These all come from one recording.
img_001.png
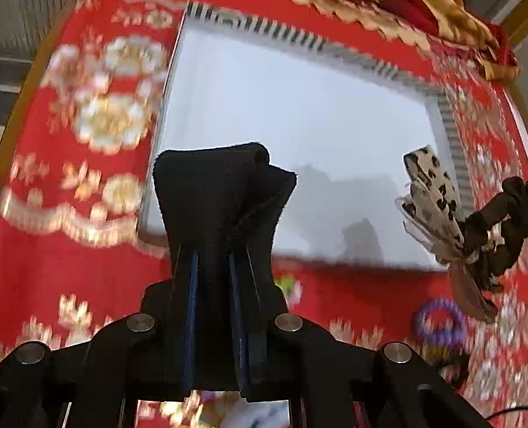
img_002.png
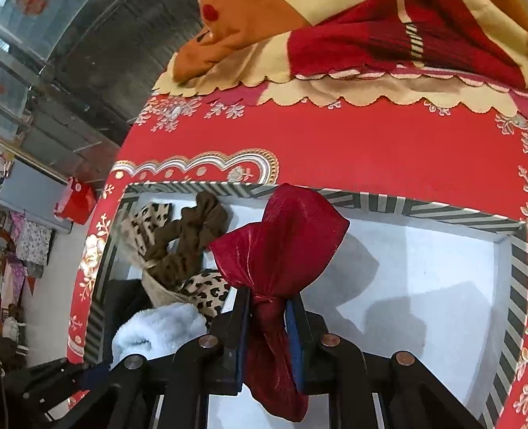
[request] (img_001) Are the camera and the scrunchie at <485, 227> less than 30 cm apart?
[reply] Yep.
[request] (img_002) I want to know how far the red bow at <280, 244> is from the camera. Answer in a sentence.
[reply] The red bow at <280, 244> is at a depth of 11.1 cm.
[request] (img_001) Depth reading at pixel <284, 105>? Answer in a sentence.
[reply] Seen from the camera, pixel <284, 105> lies at a depth of 33.3 cm.
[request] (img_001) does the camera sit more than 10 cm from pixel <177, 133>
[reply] Yep.
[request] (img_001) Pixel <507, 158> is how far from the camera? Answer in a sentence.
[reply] The camera sees pixel <507, 158> at a depth of 48.2 cm.
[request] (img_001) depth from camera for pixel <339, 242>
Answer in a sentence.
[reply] The camera is separated from pixel <339, 242> by 30.8 cm.
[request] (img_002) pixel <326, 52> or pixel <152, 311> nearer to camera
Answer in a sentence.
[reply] In the comparison between pixel <326, 52> and pixel <152, 311>, the closer to the camera is pixel <152, 311>.
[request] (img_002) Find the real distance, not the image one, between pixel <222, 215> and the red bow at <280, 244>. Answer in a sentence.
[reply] A straight line from pixel <222, 215> to the red bow at <280, 244> would be 8.3 cm long.
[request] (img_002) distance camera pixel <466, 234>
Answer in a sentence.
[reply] The depth at pixel <466, 234> is 11.6 cm.
